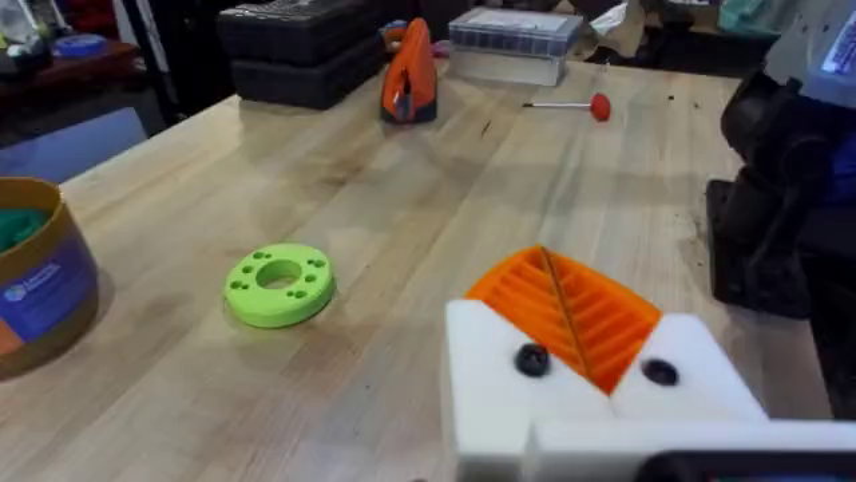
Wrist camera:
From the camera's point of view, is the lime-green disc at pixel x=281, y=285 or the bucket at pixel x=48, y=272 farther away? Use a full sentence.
From the camera's viewpoint, the farther of the bucket at pixel x=48, y=272 and the lime-green disc at pixel x=281, y=285 is the lime-green disc.
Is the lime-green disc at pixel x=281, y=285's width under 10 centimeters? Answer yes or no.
yes
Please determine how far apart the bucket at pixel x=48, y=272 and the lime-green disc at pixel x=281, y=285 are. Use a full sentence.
Measured in 3D, the distance from the bucket at pixel x=48, y=272 to the lime-green disc at pixel x=281, y=285 is 16.1 centimeters.
